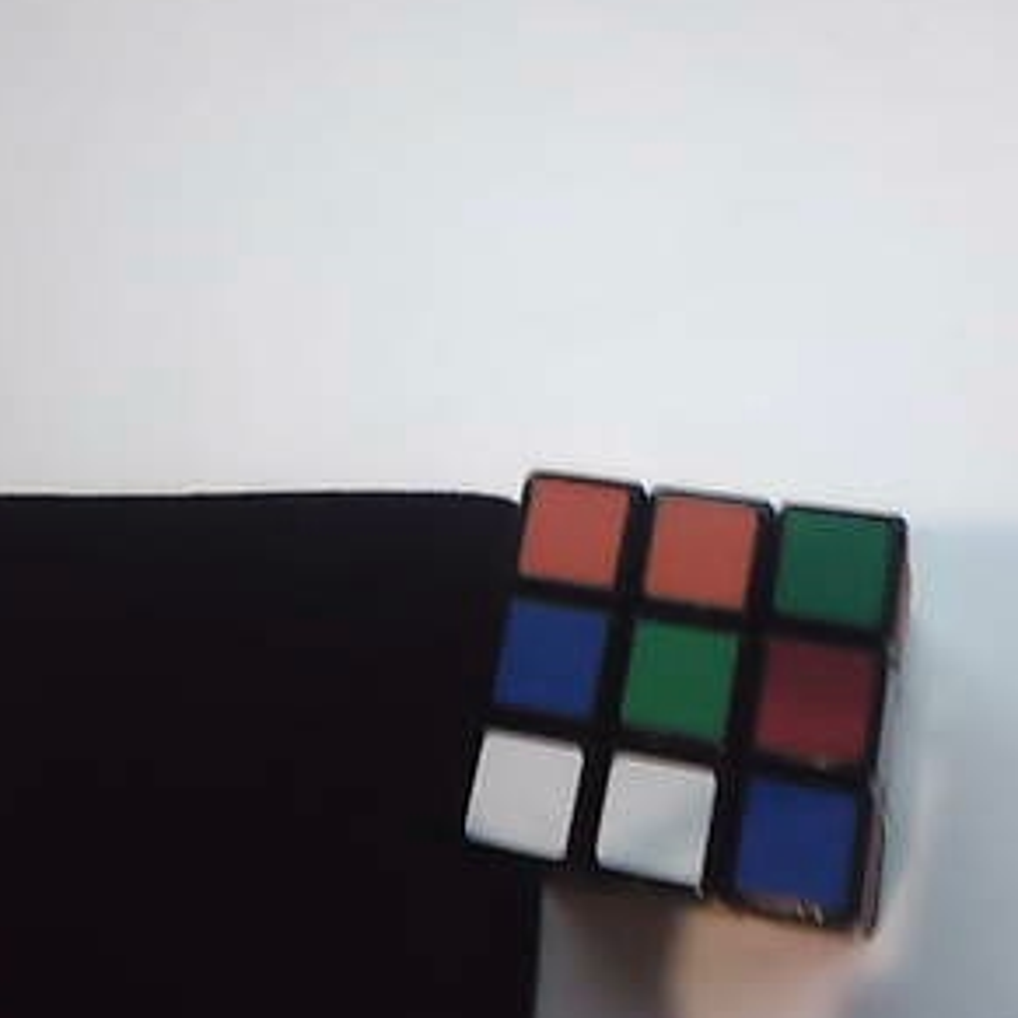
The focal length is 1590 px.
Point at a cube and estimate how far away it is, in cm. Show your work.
Position in the image: (697, 694)
Edges: (668, 891), (718, 499)
Apparent span = sqrt((718 - 668)**2 + (891 - 499)**2) = 395 px
Physical span ~ 5.7 cm
Distance = focal length * physical span / apparent span = 1590 * 5.7 / 395 = 22.9 cm
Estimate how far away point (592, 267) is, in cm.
31.9
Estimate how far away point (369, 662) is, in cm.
30.0
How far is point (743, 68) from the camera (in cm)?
32.6
